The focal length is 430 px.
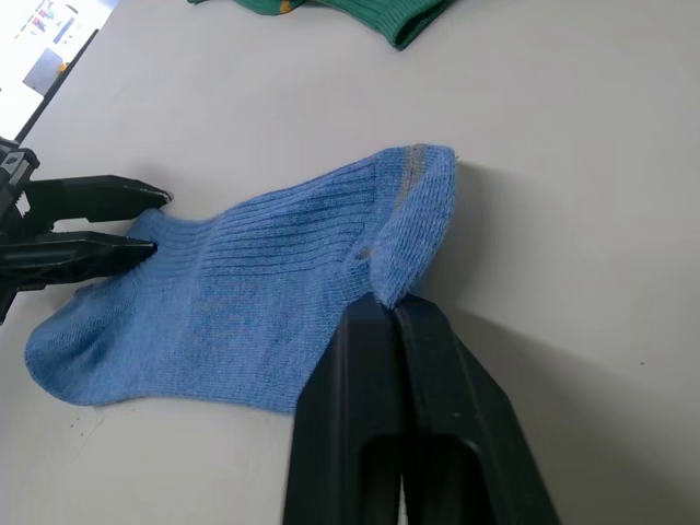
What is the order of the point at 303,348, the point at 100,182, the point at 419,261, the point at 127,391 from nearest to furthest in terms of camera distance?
the point at 419,261
the point at 303,348
the point at 127,391
the point at 100,182

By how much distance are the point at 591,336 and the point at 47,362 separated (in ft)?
0.784

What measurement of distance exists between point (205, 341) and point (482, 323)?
0.097 m

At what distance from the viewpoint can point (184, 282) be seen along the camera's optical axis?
0.611ft

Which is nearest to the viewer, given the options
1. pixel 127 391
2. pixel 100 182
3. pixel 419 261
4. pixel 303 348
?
pixel 419 261

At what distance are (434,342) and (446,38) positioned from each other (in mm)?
150

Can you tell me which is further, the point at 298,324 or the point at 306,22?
the point at 306,22

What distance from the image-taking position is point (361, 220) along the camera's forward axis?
0.129 m

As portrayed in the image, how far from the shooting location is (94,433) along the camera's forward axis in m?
0.198

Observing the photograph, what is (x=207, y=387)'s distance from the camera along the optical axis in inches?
5.62

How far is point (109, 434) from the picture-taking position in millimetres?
189

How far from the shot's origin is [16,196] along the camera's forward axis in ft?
0.757

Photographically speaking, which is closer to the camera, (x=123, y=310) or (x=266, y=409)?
(x=266, y=409)

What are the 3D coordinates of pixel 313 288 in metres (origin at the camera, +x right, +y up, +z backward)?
(-0.011, -0.008, -0.129)

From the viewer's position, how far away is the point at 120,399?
0.186 metres

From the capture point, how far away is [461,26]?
174 mm

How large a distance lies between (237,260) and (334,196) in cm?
4.5

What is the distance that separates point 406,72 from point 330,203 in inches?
3.22

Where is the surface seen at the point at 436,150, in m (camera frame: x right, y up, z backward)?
(0.024, 0.030, -0.116)

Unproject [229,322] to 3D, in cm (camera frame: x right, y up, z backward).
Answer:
(-4.2, -2.2, -14.8)

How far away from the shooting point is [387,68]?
0.622 ft

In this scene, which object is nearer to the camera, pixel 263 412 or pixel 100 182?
pixel 263 412
